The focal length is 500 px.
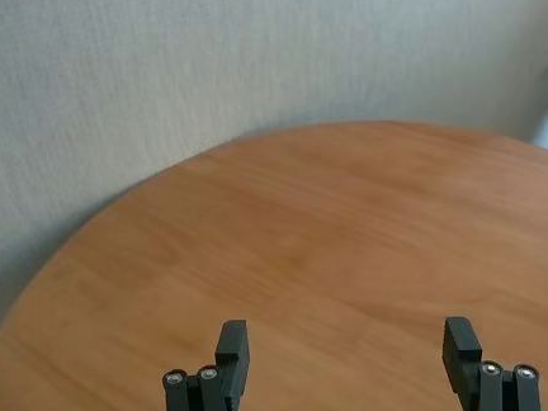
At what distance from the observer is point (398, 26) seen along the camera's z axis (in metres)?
0.690

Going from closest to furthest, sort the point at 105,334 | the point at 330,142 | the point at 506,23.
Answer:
the point at 105,334
the point at 330,142
the point at 506,23

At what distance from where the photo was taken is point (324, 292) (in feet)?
1.276

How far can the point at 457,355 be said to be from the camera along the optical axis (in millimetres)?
152

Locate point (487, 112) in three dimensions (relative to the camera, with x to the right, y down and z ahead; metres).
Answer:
(0.446, -0.195, 1.002)

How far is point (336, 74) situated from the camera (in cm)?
65.2

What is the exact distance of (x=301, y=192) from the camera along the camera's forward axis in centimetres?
49.5

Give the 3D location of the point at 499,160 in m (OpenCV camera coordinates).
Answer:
(0.240, -0.048, 0.512)

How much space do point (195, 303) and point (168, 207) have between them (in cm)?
13.1

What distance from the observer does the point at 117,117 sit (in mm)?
482

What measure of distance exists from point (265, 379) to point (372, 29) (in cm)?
49.8

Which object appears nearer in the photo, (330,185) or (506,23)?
(330,185)

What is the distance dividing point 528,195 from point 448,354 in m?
0.357

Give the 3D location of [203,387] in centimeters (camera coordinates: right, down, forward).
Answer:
(-2.0, 5.1, 14.2)

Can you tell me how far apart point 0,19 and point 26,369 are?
25.6cm

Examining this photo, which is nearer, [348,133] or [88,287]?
[88,287]

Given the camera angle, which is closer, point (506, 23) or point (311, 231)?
point (311, 231)

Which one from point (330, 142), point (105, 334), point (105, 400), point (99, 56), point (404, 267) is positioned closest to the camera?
point (105, 400)

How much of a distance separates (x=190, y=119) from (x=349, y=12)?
0.250 meters

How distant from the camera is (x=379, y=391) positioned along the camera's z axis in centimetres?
31.8

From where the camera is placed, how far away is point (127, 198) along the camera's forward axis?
0.507 metres

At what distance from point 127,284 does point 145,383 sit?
0.319ft

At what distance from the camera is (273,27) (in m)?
0.551
